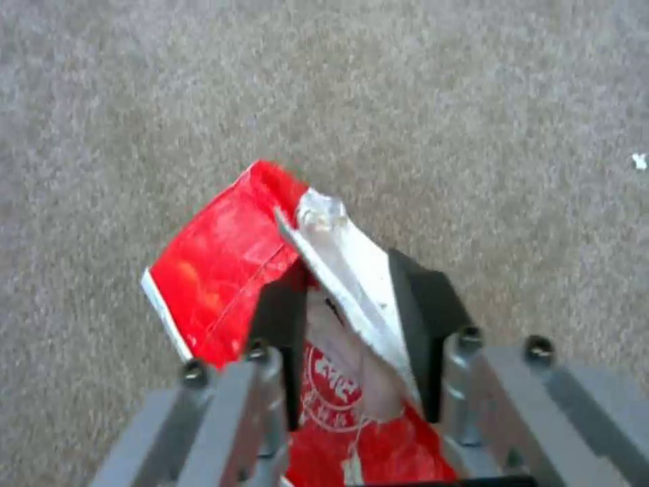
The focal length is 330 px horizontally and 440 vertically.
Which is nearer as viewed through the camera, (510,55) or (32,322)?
(32,322)

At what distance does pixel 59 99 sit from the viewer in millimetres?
175

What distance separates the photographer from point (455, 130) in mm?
197

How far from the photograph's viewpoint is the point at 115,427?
138mm

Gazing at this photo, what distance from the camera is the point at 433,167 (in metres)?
0.188

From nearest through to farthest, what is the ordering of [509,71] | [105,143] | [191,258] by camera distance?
[191,258], [105,143], [509,71]

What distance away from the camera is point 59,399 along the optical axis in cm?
13.9

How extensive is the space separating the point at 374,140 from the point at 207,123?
0.092 metres

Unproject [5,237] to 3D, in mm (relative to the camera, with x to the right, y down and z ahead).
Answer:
(-148, -1, 154)

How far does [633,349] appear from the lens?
0.173 metres

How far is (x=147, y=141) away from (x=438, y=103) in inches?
6.51

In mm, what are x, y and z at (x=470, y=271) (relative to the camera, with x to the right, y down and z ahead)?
(77, 12, 174)

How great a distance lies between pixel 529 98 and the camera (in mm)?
209

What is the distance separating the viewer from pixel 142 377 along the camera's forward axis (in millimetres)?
145

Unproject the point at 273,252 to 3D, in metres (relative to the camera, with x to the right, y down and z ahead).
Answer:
(-0.020, 0.004, 0.130)

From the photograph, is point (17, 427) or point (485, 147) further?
point (485, 147)

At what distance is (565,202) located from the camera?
192 millimetres

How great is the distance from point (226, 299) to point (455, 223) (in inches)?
4.85

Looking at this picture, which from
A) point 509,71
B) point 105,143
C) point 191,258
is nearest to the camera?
point 191,258

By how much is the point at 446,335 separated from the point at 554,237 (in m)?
0.138

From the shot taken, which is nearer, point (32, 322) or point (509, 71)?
point (32, 322)

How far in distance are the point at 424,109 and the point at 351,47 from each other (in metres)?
0.053

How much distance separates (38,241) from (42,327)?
0.031 metres
